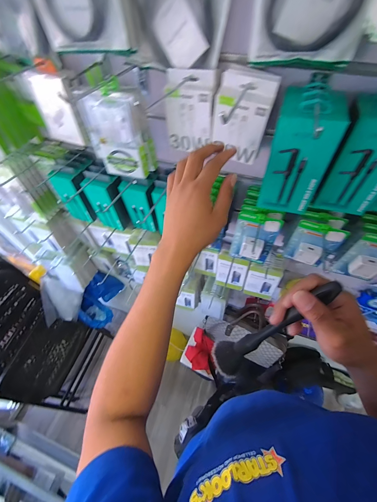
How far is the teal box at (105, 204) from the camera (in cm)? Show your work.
Edge pixels: (99, 173), (113, 228)
Real size ≈ 15.2 cm
Size in the image = √((113 - 99)² + (228 - 173)²) = 57 px
Focal length ≈ 230 px
Depth = focal length × real size / size in the image = 230 × 15.2 / 57 = 61.3 cm
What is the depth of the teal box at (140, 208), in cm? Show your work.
Edge pixels: (134, 179), (140, 228)
Real size ≈ 12.8 cm
Size in the image = √((140 - 134)² + (228 - 179)²) = 49 px
Depth = focal length × real size / size in the image = 230 × 12.8 / 49 = 60.1 cm
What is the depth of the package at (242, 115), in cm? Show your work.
Edge pixels: (260, 70), (233, 160)
Real size ≈ 15.0 cm
Size in the image = √((260 - 233)² + (160 - 70)²) = 94 px
Depth = focal length × real size / size in the image = 230 × 15.0 / 94 = 36.7 cm
